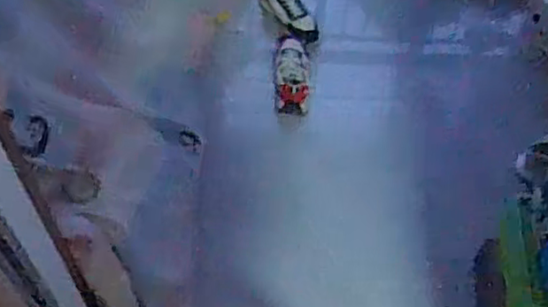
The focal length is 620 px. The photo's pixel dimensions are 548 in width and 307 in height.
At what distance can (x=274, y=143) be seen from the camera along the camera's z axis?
74.57 inches

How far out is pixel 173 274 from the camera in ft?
4.401

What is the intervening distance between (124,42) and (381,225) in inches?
35.50

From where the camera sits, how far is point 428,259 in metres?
1.609

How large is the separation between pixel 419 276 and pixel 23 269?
3.820 ft

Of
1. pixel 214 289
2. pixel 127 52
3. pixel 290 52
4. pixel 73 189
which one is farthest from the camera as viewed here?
pixel 290 52

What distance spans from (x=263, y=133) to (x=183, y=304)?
725mm

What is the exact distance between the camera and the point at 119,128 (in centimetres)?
125.0

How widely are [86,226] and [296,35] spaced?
42.61 inches

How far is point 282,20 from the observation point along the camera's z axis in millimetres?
1930

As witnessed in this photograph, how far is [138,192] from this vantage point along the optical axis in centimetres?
129.0

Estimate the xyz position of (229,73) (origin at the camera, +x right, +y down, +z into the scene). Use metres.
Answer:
(-0.136, -0.245, 1.890)

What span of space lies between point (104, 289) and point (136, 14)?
0.558 metres

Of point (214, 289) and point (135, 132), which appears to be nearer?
point (135, 132)

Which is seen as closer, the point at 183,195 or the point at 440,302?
the point at 183,195

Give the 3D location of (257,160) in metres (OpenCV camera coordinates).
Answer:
(-0.053, 0.022, 1.937)

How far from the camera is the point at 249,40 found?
1921 mm

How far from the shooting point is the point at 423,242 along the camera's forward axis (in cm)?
164.1

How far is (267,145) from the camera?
6.284ft

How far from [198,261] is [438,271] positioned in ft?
2.077

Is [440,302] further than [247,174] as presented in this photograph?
No

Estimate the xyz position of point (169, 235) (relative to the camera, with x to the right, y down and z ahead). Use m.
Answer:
(-0.228, 0.179, 1.341)

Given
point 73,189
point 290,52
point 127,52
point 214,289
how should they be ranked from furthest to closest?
point 290,52 > point 214,289 > point 127,52 > point 73,189
